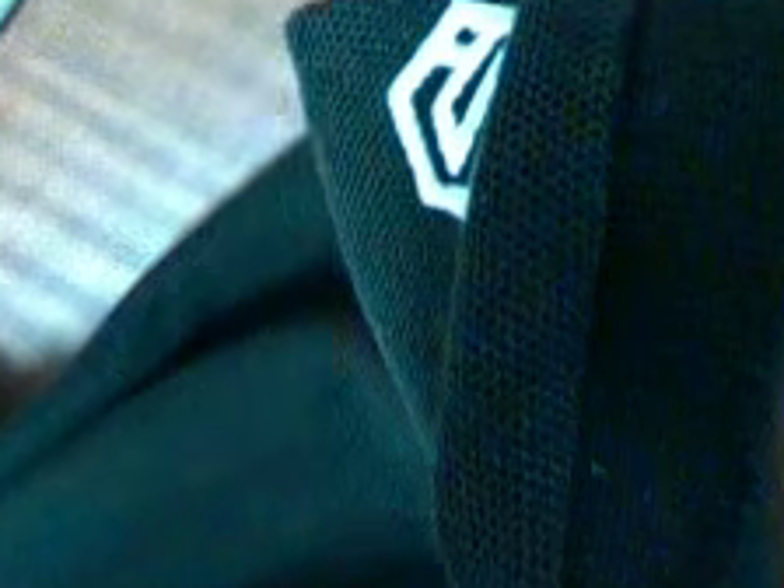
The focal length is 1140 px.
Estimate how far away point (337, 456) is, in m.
0.204
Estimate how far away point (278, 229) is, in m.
0.204
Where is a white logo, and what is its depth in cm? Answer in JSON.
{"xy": [442, 85], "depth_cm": 9.5}
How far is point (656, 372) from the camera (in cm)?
8.3
